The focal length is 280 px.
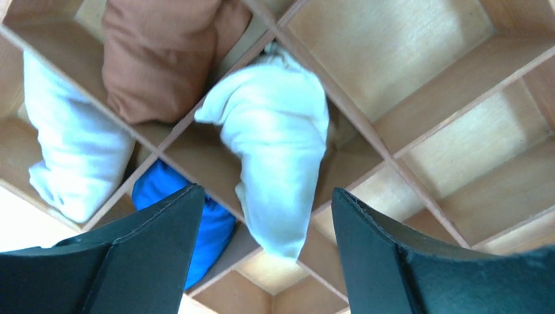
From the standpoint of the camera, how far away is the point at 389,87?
17.2 centimetres

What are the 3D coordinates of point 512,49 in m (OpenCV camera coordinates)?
(0.110, -0.052, 0.131)

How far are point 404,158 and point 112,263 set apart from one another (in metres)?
0.183

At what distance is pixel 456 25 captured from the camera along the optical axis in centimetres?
15.4

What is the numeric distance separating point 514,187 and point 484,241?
40 mm

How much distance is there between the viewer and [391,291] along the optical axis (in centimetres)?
7.1

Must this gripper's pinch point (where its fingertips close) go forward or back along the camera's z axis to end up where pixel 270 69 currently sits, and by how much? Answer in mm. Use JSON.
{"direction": "back", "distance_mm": 36}

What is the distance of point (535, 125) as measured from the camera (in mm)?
179

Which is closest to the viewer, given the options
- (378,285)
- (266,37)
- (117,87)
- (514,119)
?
(378,285)

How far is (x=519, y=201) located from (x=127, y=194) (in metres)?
0.259

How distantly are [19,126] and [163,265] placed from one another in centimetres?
16.3

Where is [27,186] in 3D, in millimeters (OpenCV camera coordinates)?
(-146, 15, 164)

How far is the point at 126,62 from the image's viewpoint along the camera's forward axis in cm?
12.9

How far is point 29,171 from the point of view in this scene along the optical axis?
0.546 feet

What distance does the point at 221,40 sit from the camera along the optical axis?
0.151m

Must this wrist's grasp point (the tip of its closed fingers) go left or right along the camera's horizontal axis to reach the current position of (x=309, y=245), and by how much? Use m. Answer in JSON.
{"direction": "right", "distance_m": 0.029}

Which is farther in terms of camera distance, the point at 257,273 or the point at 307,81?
the point at 257,273

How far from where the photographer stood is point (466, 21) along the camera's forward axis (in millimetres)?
152

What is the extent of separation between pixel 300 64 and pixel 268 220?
3.00 inches

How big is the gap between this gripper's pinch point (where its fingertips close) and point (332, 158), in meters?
0.058

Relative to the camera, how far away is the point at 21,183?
16.3 cm

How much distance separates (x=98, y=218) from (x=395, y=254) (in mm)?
172

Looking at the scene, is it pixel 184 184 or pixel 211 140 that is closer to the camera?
pixel 184 184

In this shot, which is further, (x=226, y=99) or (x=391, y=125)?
(x=391, y=125)

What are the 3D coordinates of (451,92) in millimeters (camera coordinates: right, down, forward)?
(89, -34, 142)

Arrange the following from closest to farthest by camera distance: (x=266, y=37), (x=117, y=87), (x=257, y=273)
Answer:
(x=266, y=37), (x=117, y=87), (x=257, y=273)

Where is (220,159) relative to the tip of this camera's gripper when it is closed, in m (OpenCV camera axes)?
(-0.030, -0.018, 0.031)
